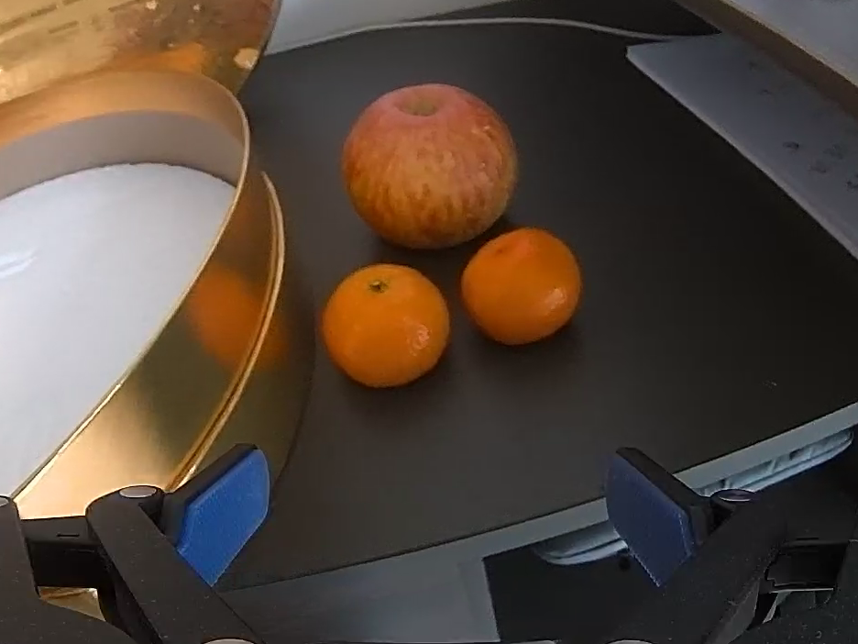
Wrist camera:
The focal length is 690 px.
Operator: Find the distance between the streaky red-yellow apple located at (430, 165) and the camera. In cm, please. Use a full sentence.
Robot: The depth of the streaky red-yellow apple located at (430, 165) is 27.9 centimeters.
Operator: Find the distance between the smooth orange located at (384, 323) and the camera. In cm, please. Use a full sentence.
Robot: The depth of the smooth orange located at (384, 323) is 24.8 centimeters.
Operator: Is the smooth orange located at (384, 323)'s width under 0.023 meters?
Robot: No.
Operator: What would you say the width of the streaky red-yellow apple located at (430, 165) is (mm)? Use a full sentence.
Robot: The span of the streaky red-yellow apple located at (430, 165) from edge to edge is 76 millimeters.
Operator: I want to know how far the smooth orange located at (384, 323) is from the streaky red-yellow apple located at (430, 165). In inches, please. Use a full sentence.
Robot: Between the smooth orange located at (384, 323) and the streaky red-yellow apple located at (430, 165), the distance is 2.9 inches.
